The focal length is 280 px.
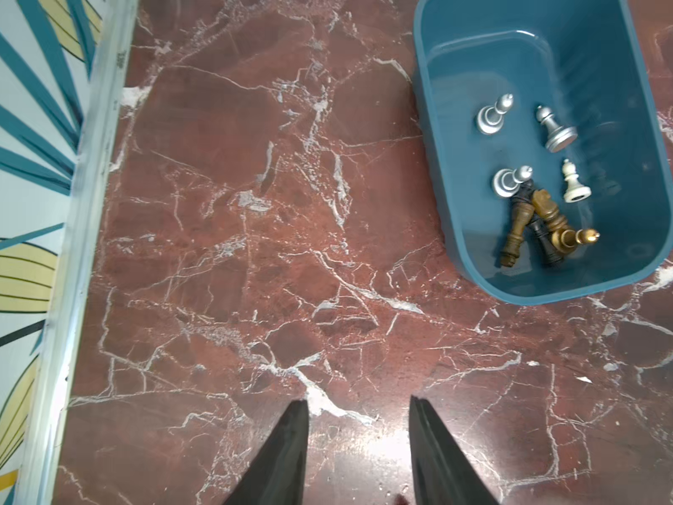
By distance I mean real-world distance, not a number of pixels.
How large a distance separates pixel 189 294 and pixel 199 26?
0.807 ft

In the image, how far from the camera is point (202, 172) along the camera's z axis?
0.919 feet

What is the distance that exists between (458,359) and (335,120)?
0.24 m

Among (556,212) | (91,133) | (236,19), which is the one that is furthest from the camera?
(91,133)

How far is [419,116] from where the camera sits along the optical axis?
255mm

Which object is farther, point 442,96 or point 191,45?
point 191,45

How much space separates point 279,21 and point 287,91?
6.8 cm

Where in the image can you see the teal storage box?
[433, 152]

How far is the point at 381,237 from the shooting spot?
265mm

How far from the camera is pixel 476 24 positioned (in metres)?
0.25

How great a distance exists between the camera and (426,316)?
25.8cm

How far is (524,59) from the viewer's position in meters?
0.26

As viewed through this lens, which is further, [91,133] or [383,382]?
[91,133]

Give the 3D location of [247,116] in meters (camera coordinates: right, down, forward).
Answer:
(-0.085, -0.123, 0.280)

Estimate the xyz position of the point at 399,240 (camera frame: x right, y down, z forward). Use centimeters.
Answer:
(6.1, -1.1, 26.4)

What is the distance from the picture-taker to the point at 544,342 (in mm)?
250

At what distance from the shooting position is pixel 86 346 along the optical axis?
10.94 inches

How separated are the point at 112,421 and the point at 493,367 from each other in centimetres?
35.0
